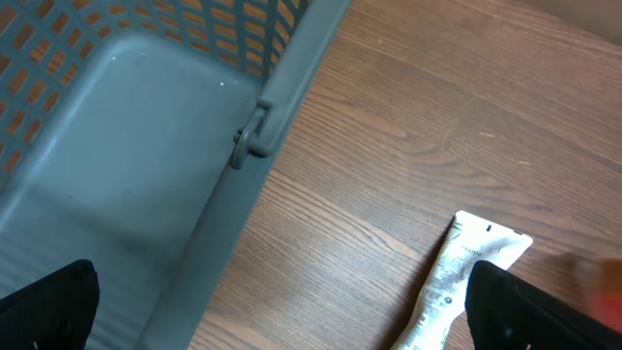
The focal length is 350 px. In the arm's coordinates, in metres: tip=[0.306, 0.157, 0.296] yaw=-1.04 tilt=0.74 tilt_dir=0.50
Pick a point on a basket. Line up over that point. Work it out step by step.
Basket: at (109, 62)
Spot straight below the gripper: (269, 263)
Gap right in the picture ~ -0.196 m
Gap up in the picture ~ 0.229 m
Picture right, in the arm's axes = (cos(yaw), sin(yaw)) = (cos(-1.04), sin(-1.04)) = (0.506, -0.862)
Picture up, in the arm's axes = (-sin(yaw), cos(yaw)) = (0.862, 0.506)
Move = gap right * picture right + gap up * picture up = -0.196 * (0.506, -0.862) + 0.229 * (0.862, 0.506) = (0.098, 0.285) m
Target = tip + move = (0.306, 0.157) + (0.098, 0.285) = (0.404, 0.442) m
Length of the move = sqrt(0.098**2 + 0.285**2) = 0.301 m
Lined up before the move (within 0.02 m)? 0.301 >= 0.02, so no
